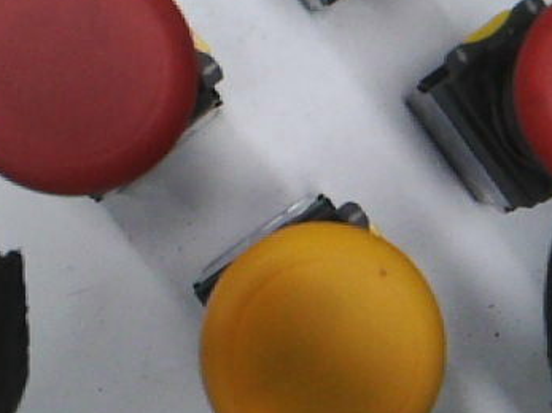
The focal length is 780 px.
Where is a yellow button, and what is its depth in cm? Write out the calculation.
Pixel: (322, 348)
Edge pixels: (201, 350), (444, 350)
Size in the image = 444 − 201 = 243 px
Actual size ≈ 3.7 cm
Depth = focal length × actual size / size in the image = 780 × 3.7 / 243 = 11.9 cm
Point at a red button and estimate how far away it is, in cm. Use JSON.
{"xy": [70, 62], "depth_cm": 11.9}
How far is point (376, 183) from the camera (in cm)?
19.6
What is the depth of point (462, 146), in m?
0.177
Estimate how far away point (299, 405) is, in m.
0.117
